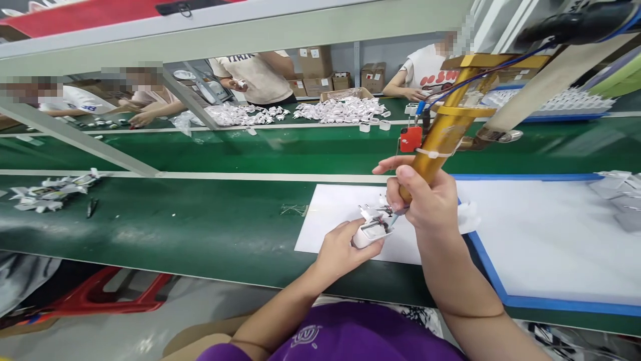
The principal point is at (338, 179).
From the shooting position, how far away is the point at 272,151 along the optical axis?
2.395ft

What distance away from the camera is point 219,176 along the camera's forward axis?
0.58m

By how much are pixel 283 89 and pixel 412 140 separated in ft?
3.90

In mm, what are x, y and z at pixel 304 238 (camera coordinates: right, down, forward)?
(-83, 190, 393)

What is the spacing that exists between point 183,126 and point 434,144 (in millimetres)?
1224

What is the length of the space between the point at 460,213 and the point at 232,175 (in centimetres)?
68.3

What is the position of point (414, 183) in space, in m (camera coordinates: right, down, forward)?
(0.067, 0.004, 0.145)

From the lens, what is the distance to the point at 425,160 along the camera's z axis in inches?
5.87

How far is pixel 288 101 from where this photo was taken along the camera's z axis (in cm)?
114.0

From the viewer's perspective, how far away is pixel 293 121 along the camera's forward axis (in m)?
0.87

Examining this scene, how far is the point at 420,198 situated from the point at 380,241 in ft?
0.46

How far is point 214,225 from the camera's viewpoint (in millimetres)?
454

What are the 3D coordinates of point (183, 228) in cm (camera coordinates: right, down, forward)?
(-44.5, 18.6, 46.5)

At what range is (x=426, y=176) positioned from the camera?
0.519 ft

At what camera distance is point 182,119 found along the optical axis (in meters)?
0.87

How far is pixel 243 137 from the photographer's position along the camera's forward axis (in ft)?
2.67

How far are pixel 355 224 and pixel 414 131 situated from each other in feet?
0.64
